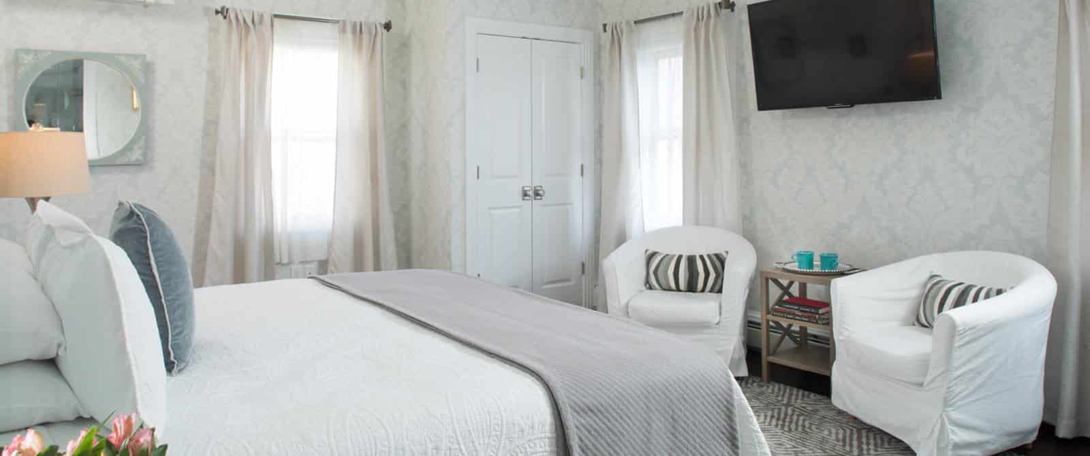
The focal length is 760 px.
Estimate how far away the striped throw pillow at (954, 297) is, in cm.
304.7
